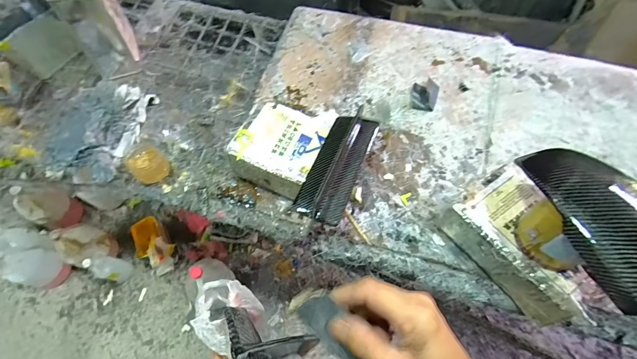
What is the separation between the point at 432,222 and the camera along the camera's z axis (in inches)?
28.83

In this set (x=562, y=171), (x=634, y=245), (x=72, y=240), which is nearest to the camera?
(x=634, y=245)

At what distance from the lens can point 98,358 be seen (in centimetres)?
130.7

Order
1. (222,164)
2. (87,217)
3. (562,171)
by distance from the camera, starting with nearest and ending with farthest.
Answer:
1. (562,171)
2. (222,164)
3. (87,217)

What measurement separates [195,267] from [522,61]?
44.85 inches

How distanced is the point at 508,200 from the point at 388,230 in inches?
8.90

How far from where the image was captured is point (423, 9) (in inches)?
62.44

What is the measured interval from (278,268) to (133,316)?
0.584 metres

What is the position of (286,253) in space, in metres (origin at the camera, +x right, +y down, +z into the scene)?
(-0.129, 0.295, 1.431)

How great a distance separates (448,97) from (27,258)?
1500 millimetres

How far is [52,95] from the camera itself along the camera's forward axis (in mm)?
930

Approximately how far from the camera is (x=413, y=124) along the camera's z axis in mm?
851

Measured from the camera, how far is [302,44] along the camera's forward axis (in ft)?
3.181

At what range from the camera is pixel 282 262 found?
1.428 m

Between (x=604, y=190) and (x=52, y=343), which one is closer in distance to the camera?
(x=604, y=190)

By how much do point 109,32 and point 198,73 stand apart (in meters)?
0.224

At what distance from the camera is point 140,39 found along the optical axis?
1004mm

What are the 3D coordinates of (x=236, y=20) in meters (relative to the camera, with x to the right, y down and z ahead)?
(-0.237, -0.460, 1.027)

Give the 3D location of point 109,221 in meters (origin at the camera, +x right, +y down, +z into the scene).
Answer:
(-0.913, 0.180, 1.531)

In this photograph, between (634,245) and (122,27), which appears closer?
(634,245)

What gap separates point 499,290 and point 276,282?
2.938 ft

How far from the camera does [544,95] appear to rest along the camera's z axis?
84.5cm
